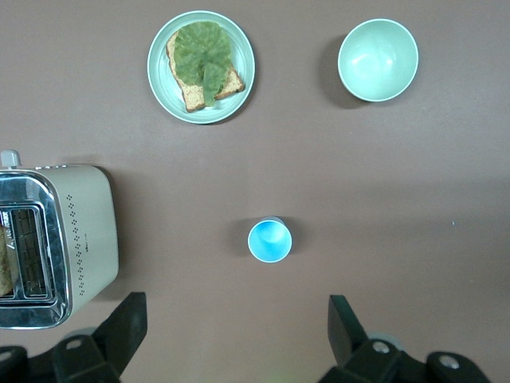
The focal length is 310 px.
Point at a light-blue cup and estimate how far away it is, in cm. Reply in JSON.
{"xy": [269, 238], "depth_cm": 61.5}
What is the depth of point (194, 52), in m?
0.554
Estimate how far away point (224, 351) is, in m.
0.668
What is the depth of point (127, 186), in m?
0.623
